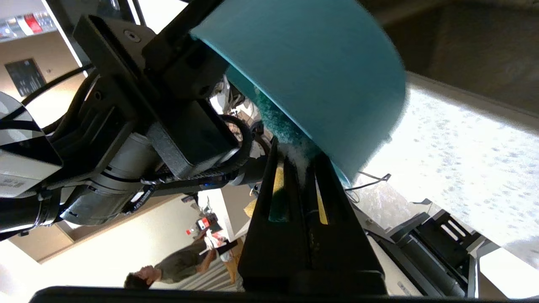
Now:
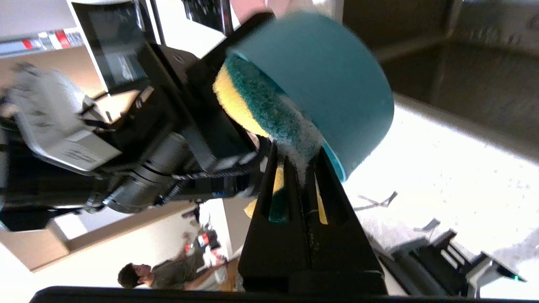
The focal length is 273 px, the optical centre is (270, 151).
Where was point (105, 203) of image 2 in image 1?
[62, 216]
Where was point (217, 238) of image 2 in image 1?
[218, 221]
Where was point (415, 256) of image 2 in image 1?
[415, 233]
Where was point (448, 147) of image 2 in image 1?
[455, 125]
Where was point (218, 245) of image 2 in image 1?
[219, 228]
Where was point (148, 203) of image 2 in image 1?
[116, 212]
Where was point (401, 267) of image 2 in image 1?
[401, 248]
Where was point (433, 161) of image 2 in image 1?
[436, 142]
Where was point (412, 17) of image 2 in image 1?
out of view
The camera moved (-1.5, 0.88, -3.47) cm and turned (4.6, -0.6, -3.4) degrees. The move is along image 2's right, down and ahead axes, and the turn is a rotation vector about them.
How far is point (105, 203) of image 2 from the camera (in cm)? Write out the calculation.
In image 1: (62, 216)
Lens distortion: small
With the camera's turn undone = (62, 216) rotated by (-4.6, 0.6, 3.4) degrees = (58, 226)
Parallax in x = 58 - 105 = -47 px
Pixels from centre = 58 - 270 = -212 px
Depth = (focal length * move right - pixels from centre * move ahead) / parallax = (273 * (-1.5) - (-212) * (-3.47)) / (-47) = (-409.5 - 735.64) / (-47) = -1145.14 / (-47) = 24.4 cm
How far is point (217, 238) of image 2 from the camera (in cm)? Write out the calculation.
In image 1: (218, 221)
Lens distortion: small
With the camera's turn undone = (218, 221) rotated by (-4.6, 0.6, 3.4) degrees = (215, 241)
Parallax in y = 241 - 238 = 3 px, too small to triangulate
Estimated depth: about 206.0 cm
